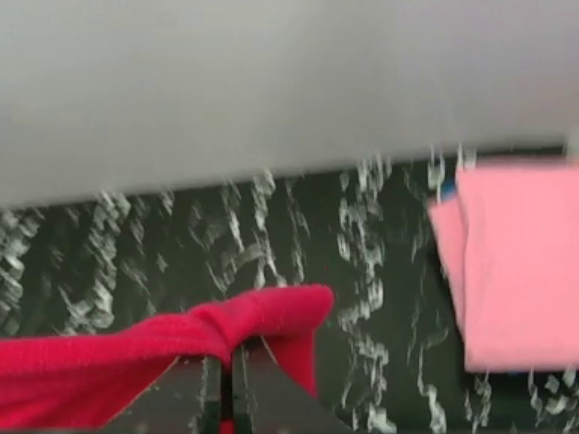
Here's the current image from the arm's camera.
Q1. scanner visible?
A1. No

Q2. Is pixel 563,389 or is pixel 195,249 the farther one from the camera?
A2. Pixel 195,249, it's more distant.

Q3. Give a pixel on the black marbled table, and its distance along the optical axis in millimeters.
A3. 137,246, 758 mm

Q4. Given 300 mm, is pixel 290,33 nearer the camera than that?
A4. No

